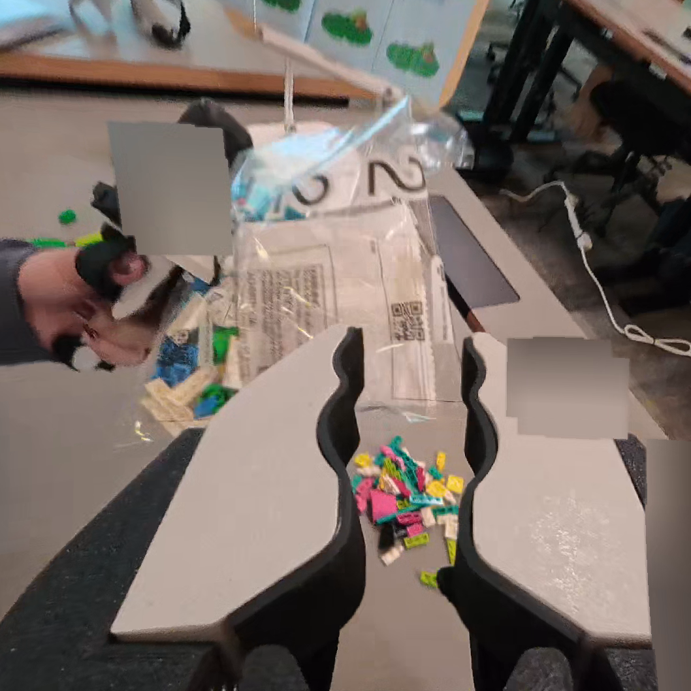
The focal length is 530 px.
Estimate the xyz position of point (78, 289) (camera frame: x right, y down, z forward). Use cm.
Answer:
(-15.1, -3.1, 33.1)

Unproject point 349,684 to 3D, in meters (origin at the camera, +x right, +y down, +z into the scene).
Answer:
(0.005, 0.264, 0.396)

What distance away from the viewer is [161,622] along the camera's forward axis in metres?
0.064

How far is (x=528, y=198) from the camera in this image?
2375 millimetres

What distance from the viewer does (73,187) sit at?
28.49 inches

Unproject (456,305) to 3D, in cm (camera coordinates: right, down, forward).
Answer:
(16.1, -5.3, 73.2)

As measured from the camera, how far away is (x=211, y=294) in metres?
0.261

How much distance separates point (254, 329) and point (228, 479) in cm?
11.7

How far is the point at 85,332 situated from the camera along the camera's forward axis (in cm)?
34.4

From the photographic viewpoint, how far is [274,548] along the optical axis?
72 mm

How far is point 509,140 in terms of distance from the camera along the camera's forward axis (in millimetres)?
2740

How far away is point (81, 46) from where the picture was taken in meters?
0.856

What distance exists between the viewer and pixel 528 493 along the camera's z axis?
3.01 inches
